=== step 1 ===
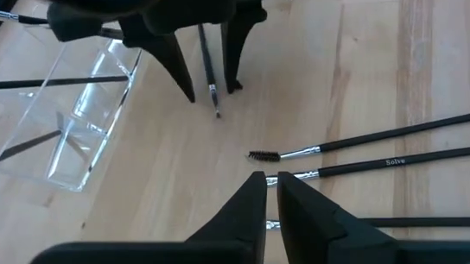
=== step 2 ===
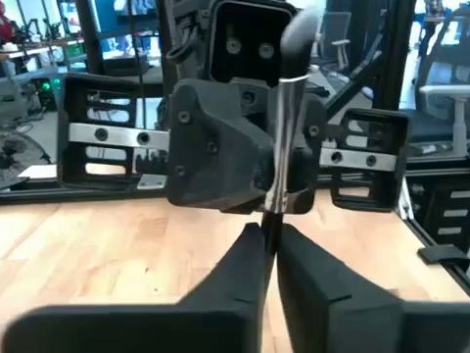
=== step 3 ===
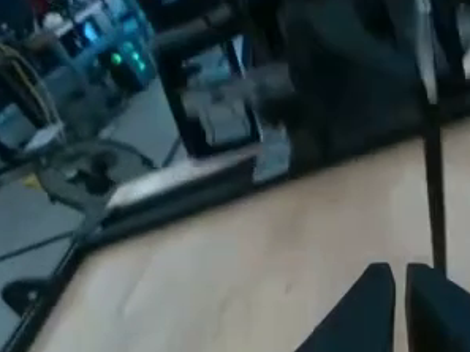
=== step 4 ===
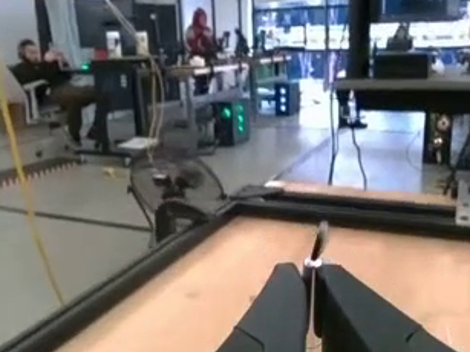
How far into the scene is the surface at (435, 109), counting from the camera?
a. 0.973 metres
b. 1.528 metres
a.
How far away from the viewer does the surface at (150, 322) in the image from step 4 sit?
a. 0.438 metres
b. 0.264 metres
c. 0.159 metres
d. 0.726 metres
a.
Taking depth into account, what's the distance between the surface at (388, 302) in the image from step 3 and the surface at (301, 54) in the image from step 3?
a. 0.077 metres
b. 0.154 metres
b.
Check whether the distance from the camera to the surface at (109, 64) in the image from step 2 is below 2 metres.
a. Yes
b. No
a.
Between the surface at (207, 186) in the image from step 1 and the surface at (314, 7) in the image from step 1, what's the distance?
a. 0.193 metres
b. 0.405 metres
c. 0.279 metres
a.
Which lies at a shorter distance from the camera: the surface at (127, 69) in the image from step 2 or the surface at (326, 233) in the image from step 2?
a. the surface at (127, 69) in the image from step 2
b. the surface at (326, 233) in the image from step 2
b.
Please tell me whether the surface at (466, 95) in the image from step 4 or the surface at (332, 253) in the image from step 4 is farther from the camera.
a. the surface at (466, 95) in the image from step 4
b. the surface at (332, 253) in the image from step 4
a.
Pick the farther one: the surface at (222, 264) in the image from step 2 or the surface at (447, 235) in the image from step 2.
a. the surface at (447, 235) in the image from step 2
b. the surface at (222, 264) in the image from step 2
a.
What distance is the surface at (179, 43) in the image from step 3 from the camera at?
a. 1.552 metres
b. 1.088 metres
b.
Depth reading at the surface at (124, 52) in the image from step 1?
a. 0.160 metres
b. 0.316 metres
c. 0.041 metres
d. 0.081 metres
b.
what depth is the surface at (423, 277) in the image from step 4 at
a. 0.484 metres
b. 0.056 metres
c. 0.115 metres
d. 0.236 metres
a.
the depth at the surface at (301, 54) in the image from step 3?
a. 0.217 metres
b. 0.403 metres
a.
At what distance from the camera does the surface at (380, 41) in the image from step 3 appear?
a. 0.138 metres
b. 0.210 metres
b.
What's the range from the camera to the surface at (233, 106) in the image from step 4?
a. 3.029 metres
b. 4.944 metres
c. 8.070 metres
b.
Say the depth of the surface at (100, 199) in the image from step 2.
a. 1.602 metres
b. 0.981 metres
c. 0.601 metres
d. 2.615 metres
c.
